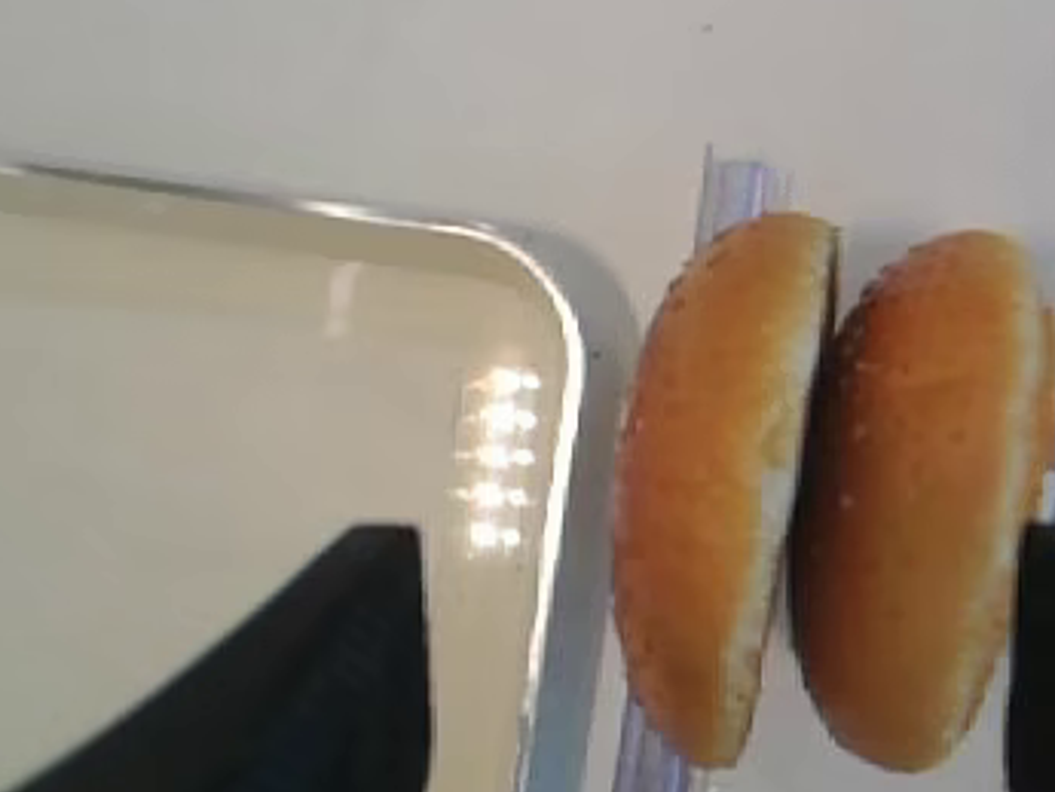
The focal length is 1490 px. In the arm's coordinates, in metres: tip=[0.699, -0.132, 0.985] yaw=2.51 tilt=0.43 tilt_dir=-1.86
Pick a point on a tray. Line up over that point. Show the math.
Tray: pixel (62, 411)
Spot straight below the gripper: (819, 498)
Offset right in the picture: about -0.178 m
Offset up in the picture: about 0.009 m
Picture right, in the arm's axes = (cos(yaw), sin(yaw)) = (cos(2.51), sin(2.51)) = (-0.807, 0.590)
Picture up, in the arm's axes = (-sin(yaw), cos(yaw)) = (-0.590, -0.807)
Move = offset right * picture right + offset up * picture up = -0.178 * (-0.807, 0.590) + 0.009 * (-0.590, -0.807) = (0.138, -0.112) m
Goal = tip + move = (0.699, -0.132) + (0.138, -0.112) = (0.837, -0.244) m
Distance to move = sqrt(0.138^2 + (-0.112)^2) = 0.178 m
Lined up already (within 0.02 m)? 0.178 >= 0.02, so no
